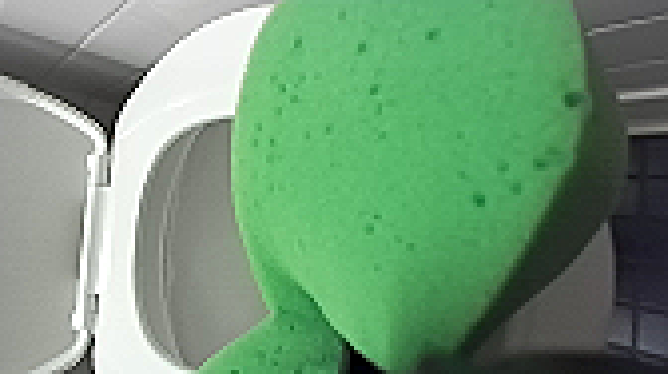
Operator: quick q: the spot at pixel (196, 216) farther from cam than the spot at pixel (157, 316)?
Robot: yes
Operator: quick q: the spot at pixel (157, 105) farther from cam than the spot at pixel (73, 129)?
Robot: no
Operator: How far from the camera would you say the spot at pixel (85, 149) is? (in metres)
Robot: 0.423
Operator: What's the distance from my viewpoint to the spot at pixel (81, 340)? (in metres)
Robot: 0.395
